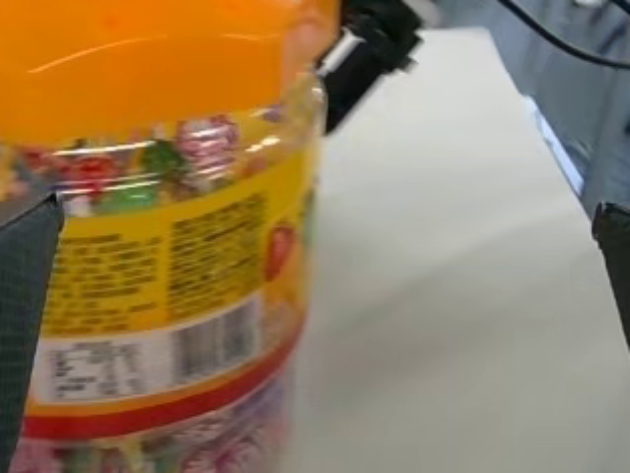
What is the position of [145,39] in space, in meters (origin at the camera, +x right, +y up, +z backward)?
(-0.034, 0.040, -0.157)

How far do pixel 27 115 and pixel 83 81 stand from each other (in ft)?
0.044

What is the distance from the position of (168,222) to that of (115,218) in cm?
1.2

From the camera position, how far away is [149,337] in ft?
0.627

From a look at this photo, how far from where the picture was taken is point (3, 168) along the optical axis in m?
0.164

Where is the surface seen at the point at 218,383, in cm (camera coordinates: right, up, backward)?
(-2.5, -3.8, -21.0)

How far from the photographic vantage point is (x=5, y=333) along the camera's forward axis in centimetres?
8.1

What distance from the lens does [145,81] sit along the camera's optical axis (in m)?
0.158

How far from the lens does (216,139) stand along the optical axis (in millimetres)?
171

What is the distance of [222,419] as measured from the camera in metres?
0.221

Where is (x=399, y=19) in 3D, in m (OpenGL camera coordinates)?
(0.042, 0.108, -0.390)

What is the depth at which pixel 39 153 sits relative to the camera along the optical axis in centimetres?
16.1

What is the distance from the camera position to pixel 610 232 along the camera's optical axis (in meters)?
0.101

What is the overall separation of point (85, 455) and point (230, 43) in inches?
4.69

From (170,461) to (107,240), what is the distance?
8.0 cm

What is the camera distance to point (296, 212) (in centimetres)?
20.5

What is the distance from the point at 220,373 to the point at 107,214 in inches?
2.35

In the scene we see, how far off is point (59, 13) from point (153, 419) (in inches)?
4.21
